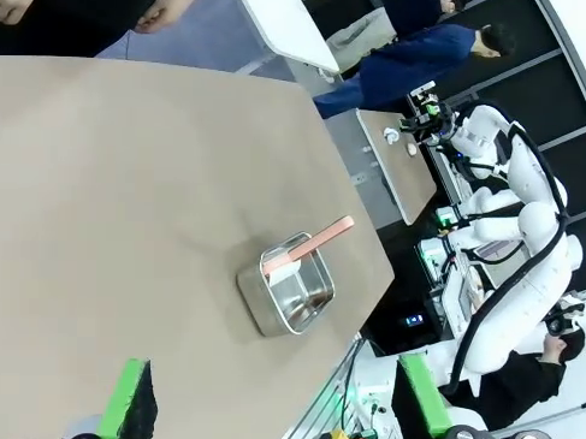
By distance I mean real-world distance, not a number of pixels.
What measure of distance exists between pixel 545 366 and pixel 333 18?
3.912 m

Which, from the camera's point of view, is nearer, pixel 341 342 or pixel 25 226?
pixel 25 226

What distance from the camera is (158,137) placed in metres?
0.594

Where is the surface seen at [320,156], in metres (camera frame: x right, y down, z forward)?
(0.069, -0.154, 1.068)

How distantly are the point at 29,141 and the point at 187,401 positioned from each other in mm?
340

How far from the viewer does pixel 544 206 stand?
0.910 m

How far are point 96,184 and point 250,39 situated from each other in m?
3.045

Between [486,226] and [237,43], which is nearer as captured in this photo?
[486,226]

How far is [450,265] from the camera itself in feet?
7.659

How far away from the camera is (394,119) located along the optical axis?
260.6cm

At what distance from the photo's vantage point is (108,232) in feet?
1.510

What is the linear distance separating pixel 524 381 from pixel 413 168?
1.386 meters

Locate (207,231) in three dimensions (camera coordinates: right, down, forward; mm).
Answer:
(-120, 16, 607)

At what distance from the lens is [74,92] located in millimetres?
488

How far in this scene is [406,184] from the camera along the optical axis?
7.481ft

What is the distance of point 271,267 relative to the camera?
0.614m

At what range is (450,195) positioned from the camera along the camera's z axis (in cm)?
368.0

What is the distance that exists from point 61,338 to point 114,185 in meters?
0.202

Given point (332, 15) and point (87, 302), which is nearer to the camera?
point (87, 302)

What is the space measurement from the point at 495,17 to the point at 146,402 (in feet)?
14.904

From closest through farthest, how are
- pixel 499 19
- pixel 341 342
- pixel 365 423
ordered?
pixel 341 342 → pixel 365 423 → pixel 499 19

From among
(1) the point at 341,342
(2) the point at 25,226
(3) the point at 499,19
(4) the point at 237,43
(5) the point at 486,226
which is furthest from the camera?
(3) the point at 499,19

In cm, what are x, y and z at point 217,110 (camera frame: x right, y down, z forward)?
(-13.3, -19.6, 75.5)
